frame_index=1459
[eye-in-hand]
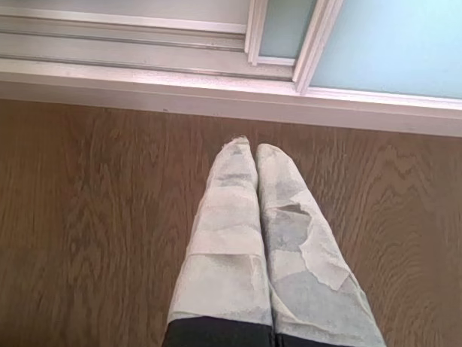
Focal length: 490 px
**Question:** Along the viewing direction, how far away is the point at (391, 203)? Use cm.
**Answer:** 69.7 cm

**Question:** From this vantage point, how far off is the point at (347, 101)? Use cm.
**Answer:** 66.8 cm

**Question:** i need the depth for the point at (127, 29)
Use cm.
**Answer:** 68.5 cm

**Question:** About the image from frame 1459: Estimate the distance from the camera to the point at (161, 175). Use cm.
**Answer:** 69.1 cm

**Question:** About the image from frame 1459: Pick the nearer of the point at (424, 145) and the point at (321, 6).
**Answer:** The point at (321, 6)

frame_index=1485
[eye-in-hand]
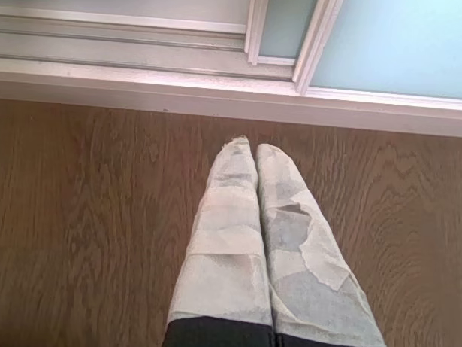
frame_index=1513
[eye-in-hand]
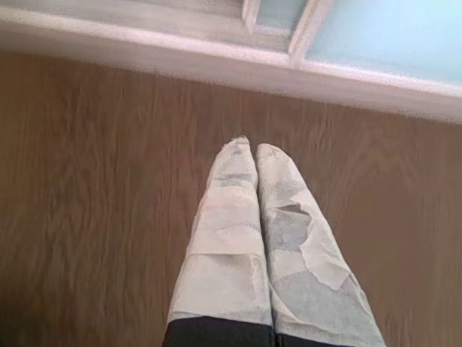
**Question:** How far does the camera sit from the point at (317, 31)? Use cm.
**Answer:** 58.0 cm

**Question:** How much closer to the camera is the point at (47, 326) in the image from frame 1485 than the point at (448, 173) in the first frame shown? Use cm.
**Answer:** 9.5 cm

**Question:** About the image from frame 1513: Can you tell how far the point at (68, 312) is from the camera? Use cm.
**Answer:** 61.7 cm

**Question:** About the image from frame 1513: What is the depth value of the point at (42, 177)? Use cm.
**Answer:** 65.3 cm

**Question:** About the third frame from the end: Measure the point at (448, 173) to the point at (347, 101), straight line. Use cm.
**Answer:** 18.9 cm

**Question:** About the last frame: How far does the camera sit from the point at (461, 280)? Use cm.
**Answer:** 69.3 cm

